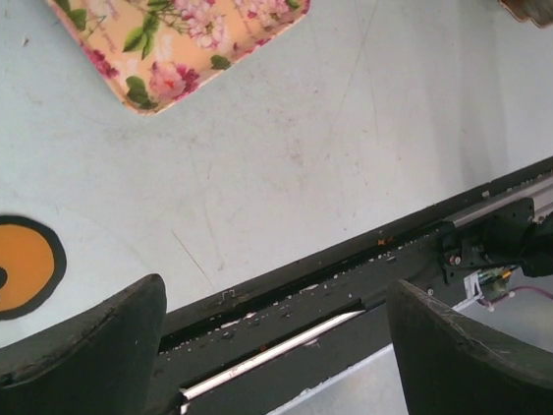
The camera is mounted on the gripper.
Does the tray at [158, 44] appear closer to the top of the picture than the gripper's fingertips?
yes

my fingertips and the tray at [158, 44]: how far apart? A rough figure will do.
0.30 meters

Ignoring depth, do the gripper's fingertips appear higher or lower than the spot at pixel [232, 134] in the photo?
lower

